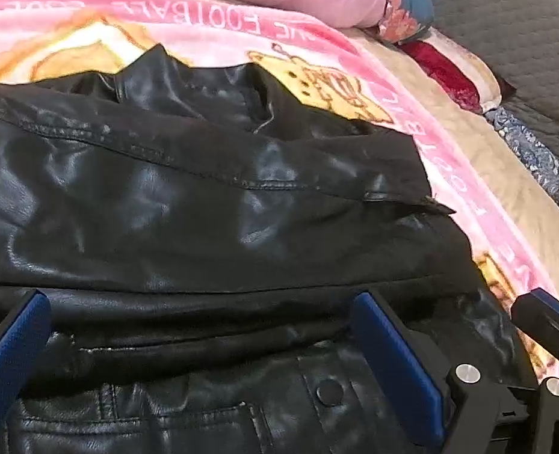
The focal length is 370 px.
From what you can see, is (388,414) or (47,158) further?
(388,414)

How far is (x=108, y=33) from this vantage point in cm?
37.1

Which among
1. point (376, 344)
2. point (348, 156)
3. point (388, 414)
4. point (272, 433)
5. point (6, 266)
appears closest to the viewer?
point (376, 344)

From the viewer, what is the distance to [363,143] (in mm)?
345

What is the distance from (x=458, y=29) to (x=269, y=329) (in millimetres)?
1432

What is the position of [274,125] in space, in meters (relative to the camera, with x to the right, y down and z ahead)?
(-0.003, -0.093, 0.332)

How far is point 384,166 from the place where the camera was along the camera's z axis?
330 mm

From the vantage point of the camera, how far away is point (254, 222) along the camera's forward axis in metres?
0.229

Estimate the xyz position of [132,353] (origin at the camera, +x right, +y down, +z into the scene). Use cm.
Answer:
(-6.6, 6.1, 15.7)

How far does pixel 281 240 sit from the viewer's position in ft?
0.755

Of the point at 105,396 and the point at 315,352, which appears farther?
the point at 315,352

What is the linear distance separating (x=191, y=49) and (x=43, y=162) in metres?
0.318

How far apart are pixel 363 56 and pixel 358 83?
0.177 m

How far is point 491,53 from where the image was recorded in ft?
3.540

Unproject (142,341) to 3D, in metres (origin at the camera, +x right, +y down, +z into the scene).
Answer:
(-0.062, 0.055, 0.161)

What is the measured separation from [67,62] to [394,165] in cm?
34.5

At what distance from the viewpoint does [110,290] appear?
154mm

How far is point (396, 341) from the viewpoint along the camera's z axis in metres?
0.094

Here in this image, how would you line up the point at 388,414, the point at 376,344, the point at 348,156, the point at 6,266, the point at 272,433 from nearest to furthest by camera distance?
the point at 376,344, the point at 6,266, the point at 272,433, the point at 388,414, the point at 348,156

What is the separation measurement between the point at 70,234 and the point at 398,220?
24.7 centimetres

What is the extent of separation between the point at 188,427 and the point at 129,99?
0.808 ft

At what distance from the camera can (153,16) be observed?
0.446 metres

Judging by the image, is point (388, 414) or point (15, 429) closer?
point (15, 429)
